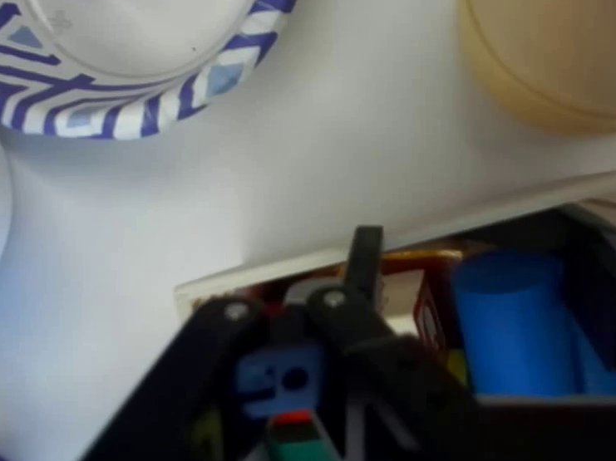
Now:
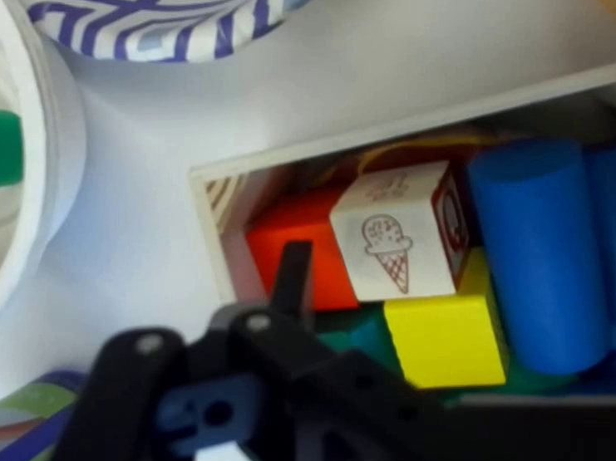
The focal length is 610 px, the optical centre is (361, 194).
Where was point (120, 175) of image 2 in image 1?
[43, 245]
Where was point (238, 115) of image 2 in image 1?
[164, 189]
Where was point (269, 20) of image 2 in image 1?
[193, 104]
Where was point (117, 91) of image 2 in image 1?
[47, 164]
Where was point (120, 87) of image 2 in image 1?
[49, 160]
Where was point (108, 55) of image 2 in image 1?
[37, 130]
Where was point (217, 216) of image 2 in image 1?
moved
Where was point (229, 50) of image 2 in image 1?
[155, 129]
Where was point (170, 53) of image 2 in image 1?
[97, 130]
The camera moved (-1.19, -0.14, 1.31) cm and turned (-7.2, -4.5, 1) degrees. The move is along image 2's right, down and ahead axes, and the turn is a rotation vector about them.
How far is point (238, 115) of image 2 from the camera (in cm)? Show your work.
Same point in image 1: (164, 189)
Lens distortion: small
Corrected for the turn = (164, 189) rotated by (7.2, 4.5, -1) degrees = (214, 116)
Shift in x = 214 − 238 = -24 px
Pixels from centre = 214 − 361 = -147 px
Depth = (focal length × move right − pixels from centre × move ahead) ÷ shift = (610 × (-1.19) − (-147) × 1.31) ÷ (-24) = (-725.9 − (-192.57)) ÷ (-24) = -533.33 ÷ (-24) = 22.2 cm
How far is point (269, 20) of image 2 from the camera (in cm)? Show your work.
Same point in image 1: (193, 104)
Lens distortion: small
Corrected for the turn = (193, 104) rotated by (7.2, 4.5, -1) degrees = (238, 29)
Shift in x = 238 − 269 = -31 px
Pixels from centre = 238 − 361 = -123 px
Depth = (focal length × move right − pixels from centre × move ahead) ÷ shift = (610 × (-1.19) − (-123) × 1.31) ÷ (-31) = (-725.9 − (-161.13)) ÷ (-31) = -564.77 ÷ (-31) = 18.2 cm
